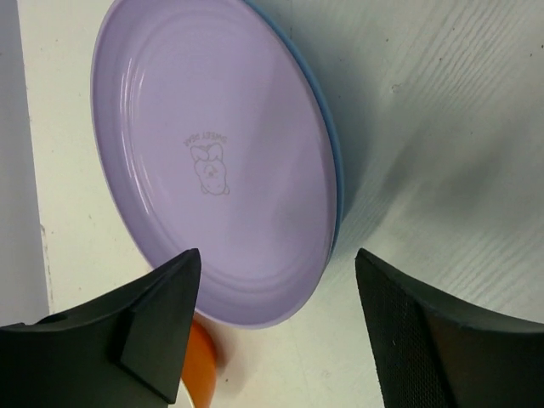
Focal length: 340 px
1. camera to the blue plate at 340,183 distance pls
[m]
Roughly 0.164 m.
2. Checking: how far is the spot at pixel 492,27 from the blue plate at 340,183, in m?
That's roughly 0.084 m.
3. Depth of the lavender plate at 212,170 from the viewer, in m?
The lavender plate at 212,170 sits about 0.217 m away.
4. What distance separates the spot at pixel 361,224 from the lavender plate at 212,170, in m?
Best guess: 0.101 m.
